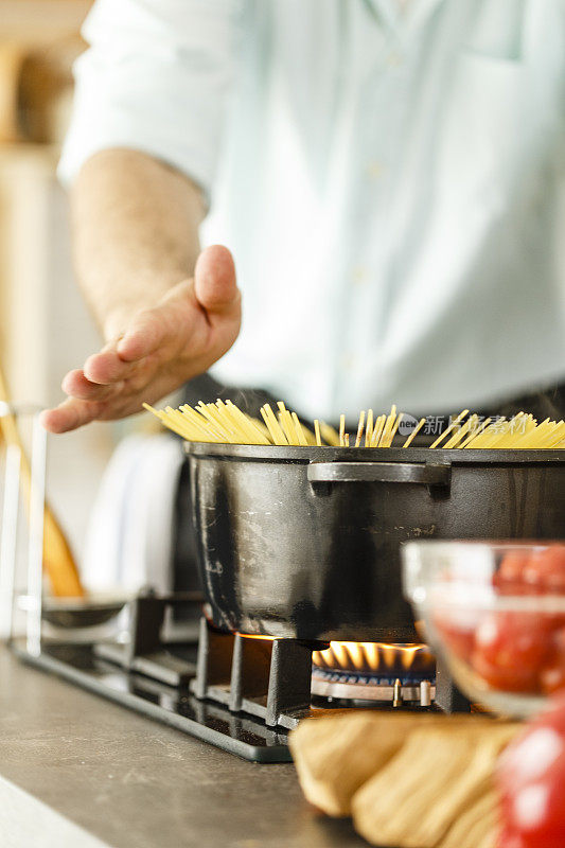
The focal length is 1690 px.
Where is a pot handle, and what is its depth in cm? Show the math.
Pixel: (381, 473)
Edge pixels: (307, 472), (451, 473)
Size in the image = sqrt((451 - 307)**2 + (473 - 472)**2) = 144 px
Real size ~ 9.5 cm
Depth = focal length * real size / size in the image = 1690 * 9.5 / 144 = 111.5 cm
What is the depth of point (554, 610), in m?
0.91
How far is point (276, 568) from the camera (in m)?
1.19
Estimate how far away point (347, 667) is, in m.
1.24
